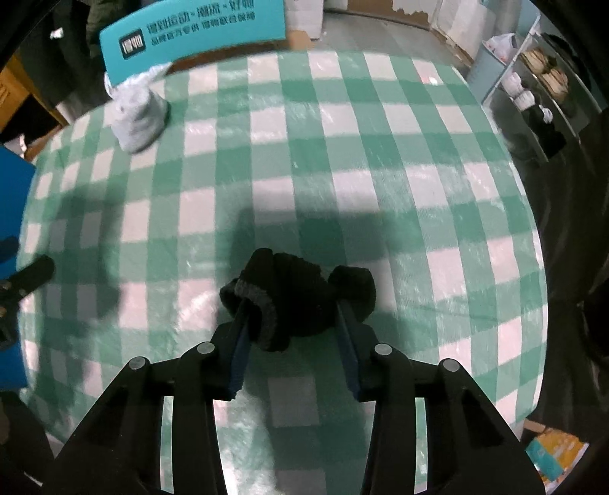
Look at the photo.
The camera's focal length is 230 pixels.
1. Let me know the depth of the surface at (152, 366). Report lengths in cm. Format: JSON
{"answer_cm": 6.8}
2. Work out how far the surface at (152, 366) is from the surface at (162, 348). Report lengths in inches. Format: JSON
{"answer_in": 3.4}
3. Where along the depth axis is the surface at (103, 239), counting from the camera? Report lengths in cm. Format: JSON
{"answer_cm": 15.7}
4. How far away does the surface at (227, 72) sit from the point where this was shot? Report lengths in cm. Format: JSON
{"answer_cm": 17.4}
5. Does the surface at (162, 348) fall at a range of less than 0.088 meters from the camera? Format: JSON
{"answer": false}
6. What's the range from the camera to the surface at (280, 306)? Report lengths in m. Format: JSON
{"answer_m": 0.105}
